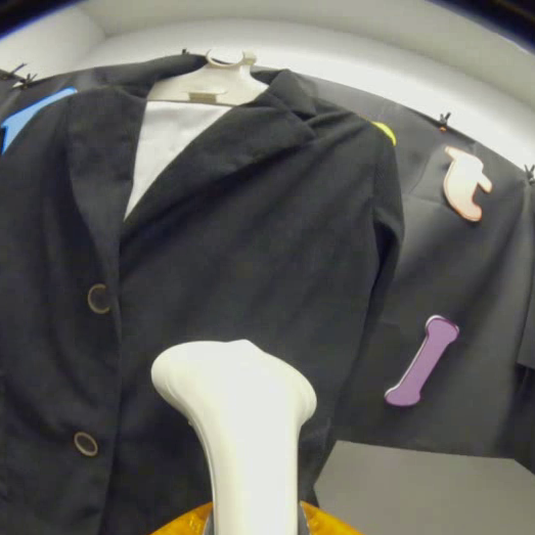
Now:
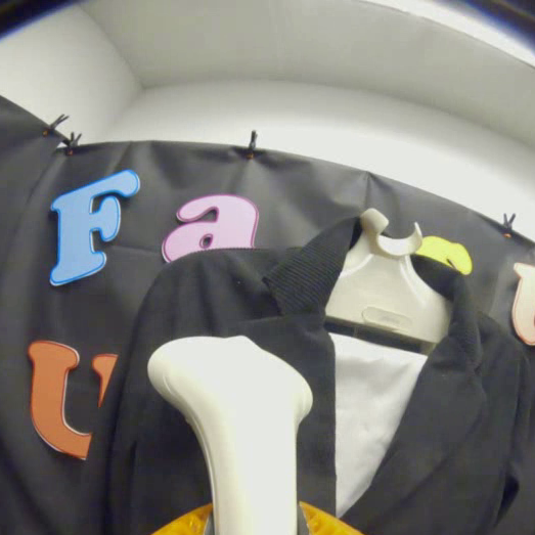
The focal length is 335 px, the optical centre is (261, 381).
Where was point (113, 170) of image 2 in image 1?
[57, 91]
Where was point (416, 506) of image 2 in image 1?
[223, 221]
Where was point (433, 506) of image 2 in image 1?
[249, 227]
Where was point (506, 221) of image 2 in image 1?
[442, 118]
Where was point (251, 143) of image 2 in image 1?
[181, 57]
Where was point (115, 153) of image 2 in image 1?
[61, 81]
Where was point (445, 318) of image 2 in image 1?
[270, 95]
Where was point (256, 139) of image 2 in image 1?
[187, 54]
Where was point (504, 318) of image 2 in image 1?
[435, 191]
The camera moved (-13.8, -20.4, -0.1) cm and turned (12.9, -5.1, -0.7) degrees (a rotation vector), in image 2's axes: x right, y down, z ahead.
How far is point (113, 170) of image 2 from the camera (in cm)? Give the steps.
Same point in image 1: (57, 91)
Lens distortion: too large to triangulate
Depth ≈ 64.9 cm
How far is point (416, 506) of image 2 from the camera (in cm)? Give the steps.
Same point in image 1: (223, 221)
Lens distortion: too large to triangulate
Depth ≈ 24.6 cm
